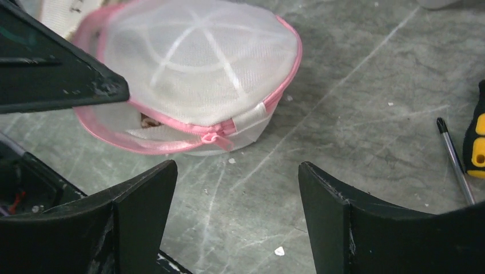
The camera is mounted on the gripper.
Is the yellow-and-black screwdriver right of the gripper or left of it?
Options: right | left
right
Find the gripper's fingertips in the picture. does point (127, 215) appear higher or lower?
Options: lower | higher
lower
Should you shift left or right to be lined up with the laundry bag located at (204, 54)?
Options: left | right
left
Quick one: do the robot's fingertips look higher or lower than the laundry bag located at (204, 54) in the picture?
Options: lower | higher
lower
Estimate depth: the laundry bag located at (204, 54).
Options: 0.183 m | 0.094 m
0.183 m
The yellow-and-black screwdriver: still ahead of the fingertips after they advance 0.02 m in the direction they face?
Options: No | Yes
Yes
